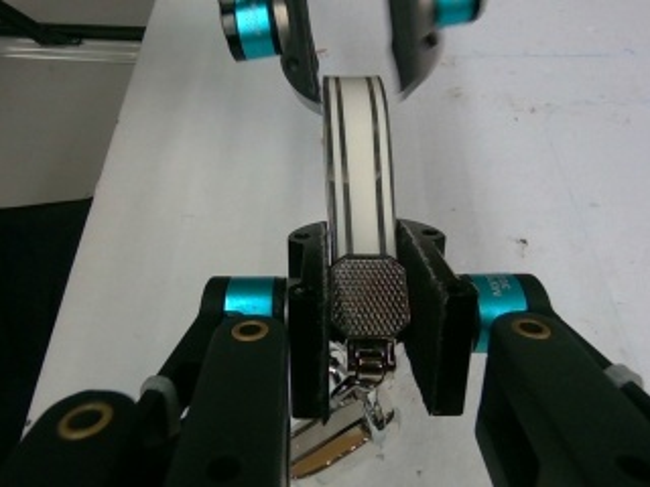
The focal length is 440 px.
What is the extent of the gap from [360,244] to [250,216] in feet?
0.569

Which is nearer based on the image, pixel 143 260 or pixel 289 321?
pixel 289 321

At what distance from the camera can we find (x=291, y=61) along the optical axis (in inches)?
4.77

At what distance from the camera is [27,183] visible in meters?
1.071

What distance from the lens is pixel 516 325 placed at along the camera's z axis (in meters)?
0.070

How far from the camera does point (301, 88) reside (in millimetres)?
122

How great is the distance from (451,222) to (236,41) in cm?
18.2

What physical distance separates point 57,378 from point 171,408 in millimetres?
191

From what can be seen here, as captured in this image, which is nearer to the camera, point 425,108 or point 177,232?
point 177,232

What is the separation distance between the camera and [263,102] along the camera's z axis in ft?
1.036

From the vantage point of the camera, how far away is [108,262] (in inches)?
9.72

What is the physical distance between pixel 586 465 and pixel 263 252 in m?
0.216

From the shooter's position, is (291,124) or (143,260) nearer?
(143,260)

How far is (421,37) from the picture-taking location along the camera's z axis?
0.390 feet

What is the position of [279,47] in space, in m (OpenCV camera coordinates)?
(-0.013, -0.055, 0.123)

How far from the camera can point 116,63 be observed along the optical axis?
1.307 meters

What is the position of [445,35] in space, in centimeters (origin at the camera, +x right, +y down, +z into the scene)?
(9.9, -17.0, 36.0)
